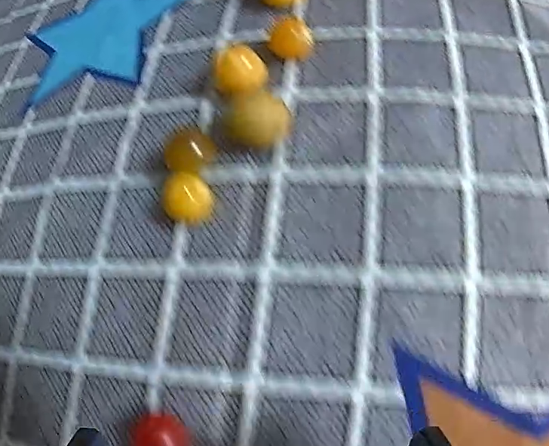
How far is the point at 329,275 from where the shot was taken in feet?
0.567

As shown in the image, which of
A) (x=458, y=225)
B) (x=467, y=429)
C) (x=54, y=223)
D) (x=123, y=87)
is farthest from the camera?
(x=123, y=87)

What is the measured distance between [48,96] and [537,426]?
0.974 feet

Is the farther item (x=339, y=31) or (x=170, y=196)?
(x=339, y=31)

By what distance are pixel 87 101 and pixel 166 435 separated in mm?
183

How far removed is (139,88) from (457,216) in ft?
0.553

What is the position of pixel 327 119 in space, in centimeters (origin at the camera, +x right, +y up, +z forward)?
(2.3, 4.6, 20.1)

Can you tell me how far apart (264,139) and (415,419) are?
4.79 inches

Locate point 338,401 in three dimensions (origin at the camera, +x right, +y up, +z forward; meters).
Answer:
(0.023, -0.062, 0.153)

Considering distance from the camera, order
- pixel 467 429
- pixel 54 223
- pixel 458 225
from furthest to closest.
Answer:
pixel 54 223, pixel 458 225, pixel 467 429

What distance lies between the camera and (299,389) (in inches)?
6.20

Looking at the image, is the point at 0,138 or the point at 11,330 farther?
the point at 0,138

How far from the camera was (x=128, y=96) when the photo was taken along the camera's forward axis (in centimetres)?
23.3

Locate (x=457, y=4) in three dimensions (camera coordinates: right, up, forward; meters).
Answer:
(0.098, 0.123, 0.220)

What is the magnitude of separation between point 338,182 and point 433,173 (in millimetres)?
39

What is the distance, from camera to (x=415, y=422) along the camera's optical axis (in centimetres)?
14.5

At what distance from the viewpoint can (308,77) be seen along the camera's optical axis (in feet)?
0.701

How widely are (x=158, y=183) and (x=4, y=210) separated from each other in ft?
0.311

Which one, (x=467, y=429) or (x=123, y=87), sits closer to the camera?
(x=467, y=429)

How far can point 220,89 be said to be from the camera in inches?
8.23

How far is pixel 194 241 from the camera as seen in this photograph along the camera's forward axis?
19.0 centimetres

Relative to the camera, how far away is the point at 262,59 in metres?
0.224

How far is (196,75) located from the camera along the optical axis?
0.751 feet
